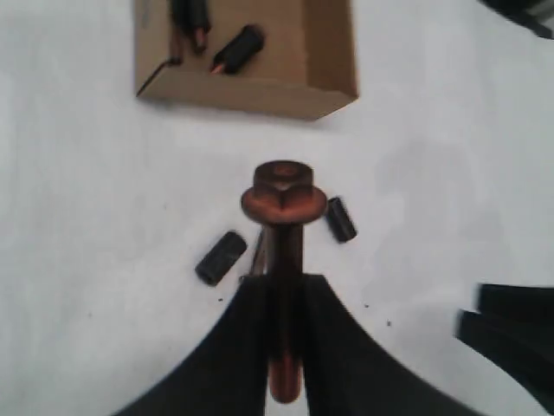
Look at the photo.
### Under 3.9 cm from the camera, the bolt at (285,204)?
Nope.

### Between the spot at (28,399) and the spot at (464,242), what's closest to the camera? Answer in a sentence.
Comparing how far the spot at (28,399) and the spot at (464,242) are from the camera, the nearer is the spot at (28,399).

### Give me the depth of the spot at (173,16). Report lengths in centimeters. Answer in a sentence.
As far as I can tell, the spot at (173,16) is 28.3 cm from the camera.

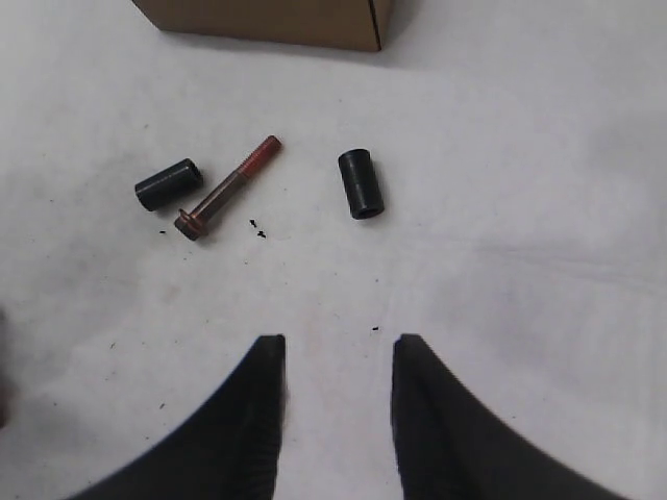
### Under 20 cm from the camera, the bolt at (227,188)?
Nope.

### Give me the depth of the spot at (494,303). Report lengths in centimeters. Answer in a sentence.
As far as I can tell, the spot at (494,303) is 25.0 cm from the camera.

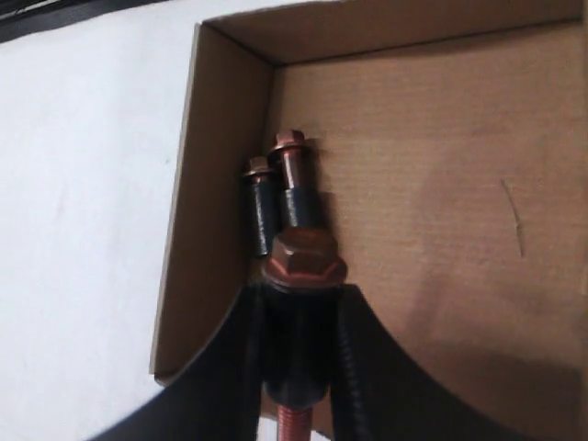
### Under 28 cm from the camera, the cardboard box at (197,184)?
Yep.

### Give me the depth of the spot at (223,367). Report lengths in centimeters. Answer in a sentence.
As far as I can tell, the spot at (223,367) is 8.3 cm from the camera.

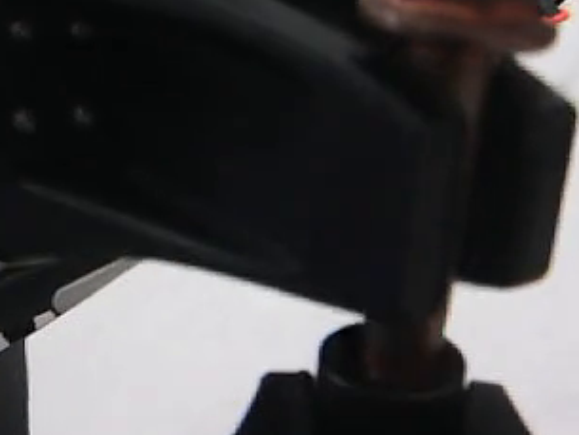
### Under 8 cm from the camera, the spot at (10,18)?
Nope.

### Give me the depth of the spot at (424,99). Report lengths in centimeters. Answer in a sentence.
As far as I can tell, the spot at (424,99) is 8.2 cm from the camera.

